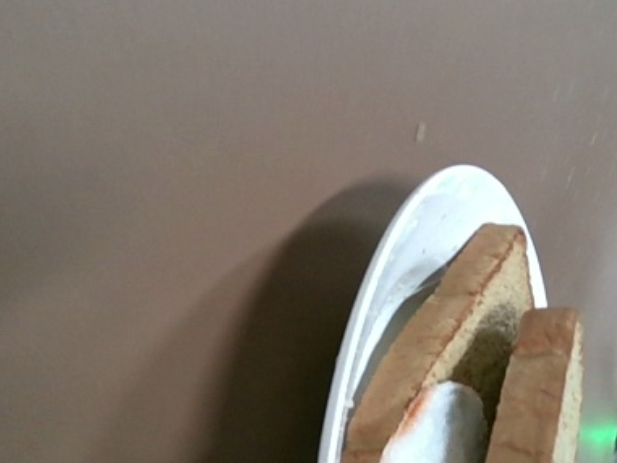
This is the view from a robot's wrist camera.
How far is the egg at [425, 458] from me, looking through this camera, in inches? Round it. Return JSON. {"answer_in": 7}
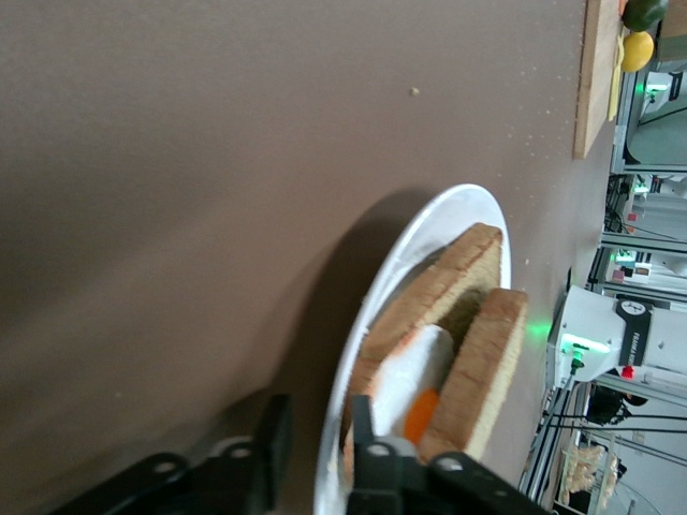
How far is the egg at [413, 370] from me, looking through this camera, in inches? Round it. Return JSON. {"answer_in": 8}
